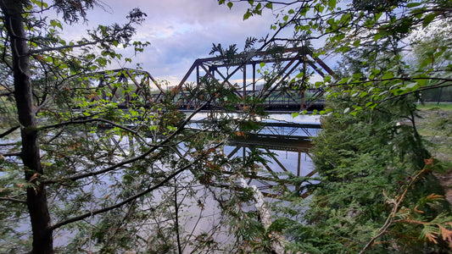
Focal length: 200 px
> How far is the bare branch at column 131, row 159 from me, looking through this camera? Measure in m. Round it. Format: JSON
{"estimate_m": 1.2}
